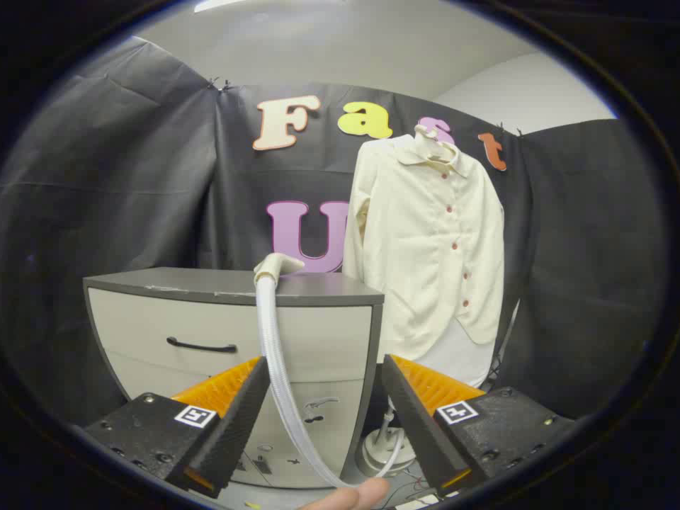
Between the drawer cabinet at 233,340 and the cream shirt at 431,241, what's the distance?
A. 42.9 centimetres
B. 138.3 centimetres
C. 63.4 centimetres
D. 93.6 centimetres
A
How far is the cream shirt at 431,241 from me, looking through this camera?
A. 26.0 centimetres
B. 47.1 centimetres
B
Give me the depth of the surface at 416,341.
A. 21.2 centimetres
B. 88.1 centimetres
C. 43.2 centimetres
C
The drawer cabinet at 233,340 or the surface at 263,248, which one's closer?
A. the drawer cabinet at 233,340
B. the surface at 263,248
A
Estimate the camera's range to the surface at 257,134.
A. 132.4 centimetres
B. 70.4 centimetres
B
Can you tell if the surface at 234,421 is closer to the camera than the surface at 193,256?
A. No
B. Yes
B
